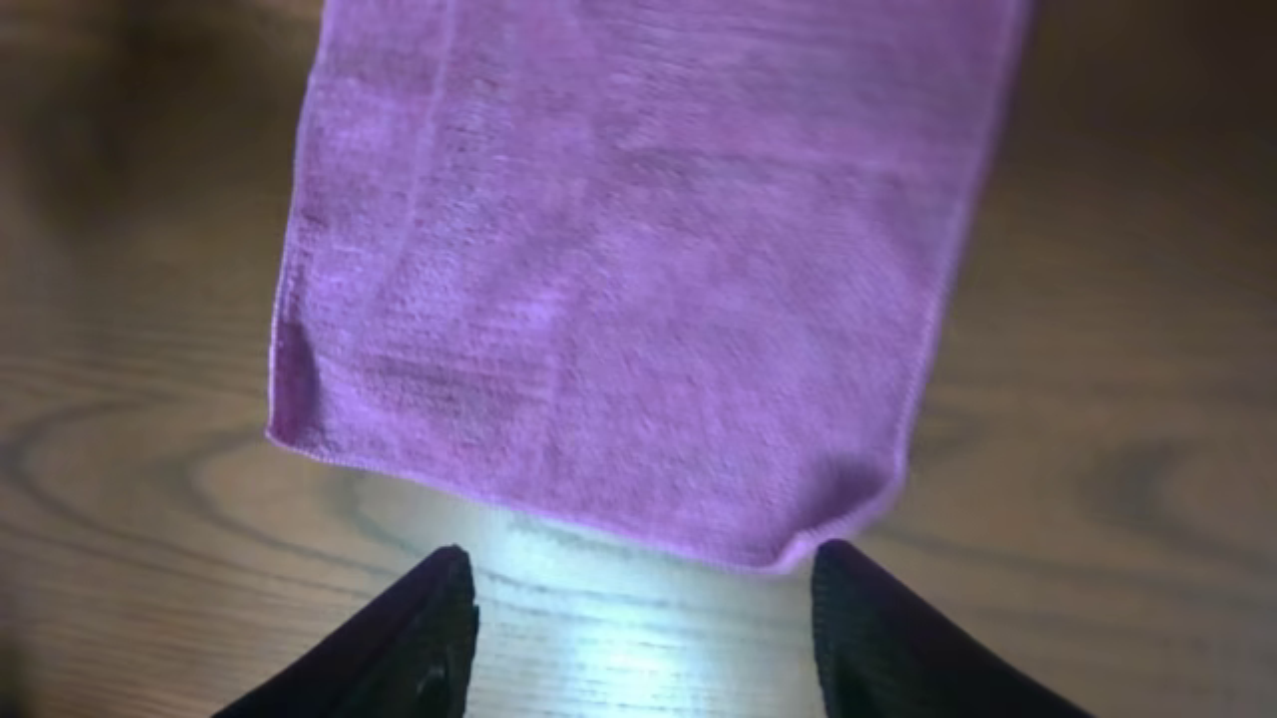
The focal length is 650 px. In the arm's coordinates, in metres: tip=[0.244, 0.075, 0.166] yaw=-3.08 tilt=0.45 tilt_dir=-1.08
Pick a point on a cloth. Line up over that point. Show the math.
Cloth: pixel (635, 190)
Spot straight below the gripper: (720, 432)
Offset right in the picture ≈ -0.036 m
Offset up in the picture ≈ 0.101 m
Picture right, in the arm's axes = (cos(yaw), sin(yaw)) = (cos(-3.08), sin(-3.08)) = (-0.998, -0.062)
Picture up, in the arm's axes = (-sin(yaw), cos(yaw)) = (0.062, -0.998)
Move = offset right × picture right + offset up × picture up = -0.036 × (-0.998, -0.062) + 0.101 × (0.062, -0.998) = (0.042, -0.099) m
Goal = tip + move = (0.244, 0.075) + (0.042, -0.099) = (0.286, -0.024) m
Length of the move = √(0.042² + (-0.099)²) = 0.108 m
Lined up already (within 0.02 m)? 0.108 ≥ 0.02, so no
